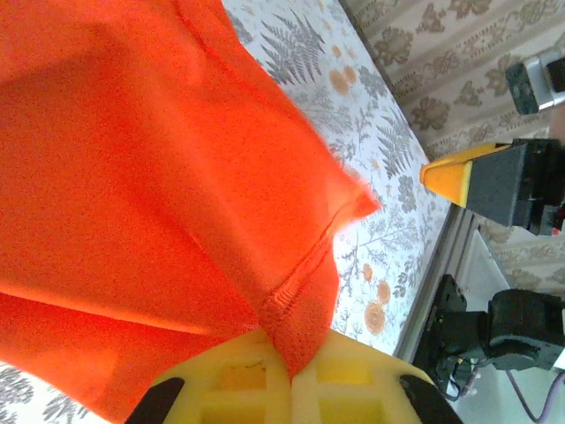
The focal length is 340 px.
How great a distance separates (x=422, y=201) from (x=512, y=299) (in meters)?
0.206

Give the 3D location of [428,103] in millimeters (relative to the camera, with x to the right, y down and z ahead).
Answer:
(264, -200, 630)

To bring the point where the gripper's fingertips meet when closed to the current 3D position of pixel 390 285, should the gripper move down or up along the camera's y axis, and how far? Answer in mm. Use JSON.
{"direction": "down", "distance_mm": 63}

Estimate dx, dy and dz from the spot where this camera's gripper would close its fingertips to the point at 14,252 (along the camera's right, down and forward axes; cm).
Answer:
(-14.8, -1.3, 8.9)

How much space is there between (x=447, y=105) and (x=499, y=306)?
1.189ft

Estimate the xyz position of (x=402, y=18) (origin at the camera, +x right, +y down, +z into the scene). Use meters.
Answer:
(0.197, -0.329, 0.577)

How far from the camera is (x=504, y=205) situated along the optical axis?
24.3cm

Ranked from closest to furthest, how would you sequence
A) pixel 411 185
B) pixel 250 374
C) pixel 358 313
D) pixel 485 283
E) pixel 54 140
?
1. pixel 250 374
2. pixel 54 140
3. pixel 358 313
4. pixel 411 185
5. pixel 485 283

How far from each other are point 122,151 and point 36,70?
7.9 cm

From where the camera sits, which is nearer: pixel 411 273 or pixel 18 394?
pixel 18 394

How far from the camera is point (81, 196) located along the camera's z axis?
0.212 metres

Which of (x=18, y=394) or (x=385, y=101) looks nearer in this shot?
(x=18, y=394)

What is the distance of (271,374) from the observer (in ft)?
0.221

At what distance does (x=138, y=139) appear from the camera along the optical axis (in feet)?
0.752

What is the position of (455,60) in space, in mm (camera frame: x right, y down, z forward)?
(283, -254, 568)

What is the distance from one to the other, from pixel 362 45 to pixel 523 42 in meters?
0.239

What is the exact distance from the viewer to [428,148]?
67.4cm

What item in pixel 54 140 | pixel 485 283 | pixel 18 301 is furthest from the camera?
pixel 485 283

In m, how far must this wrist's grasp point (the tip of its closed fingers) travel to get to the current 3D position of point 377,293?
0.365

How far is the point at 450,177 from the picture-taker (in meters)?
0.254

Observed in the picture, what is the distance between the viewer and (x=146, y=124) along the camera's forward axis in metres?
0.231

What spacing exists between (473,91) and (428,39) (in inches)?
4.59

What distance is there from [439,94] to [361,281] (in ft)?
1.303

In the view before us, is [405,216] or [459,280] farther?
[459,280]

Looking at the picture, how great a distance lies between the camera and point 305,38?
1.551ft

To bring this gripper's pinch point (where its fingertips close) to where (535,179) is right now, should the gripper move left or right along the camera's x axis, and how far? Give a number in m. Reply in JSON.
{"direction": "right", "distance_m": 0.171}

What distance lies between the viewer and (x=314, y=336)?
8.0 cm
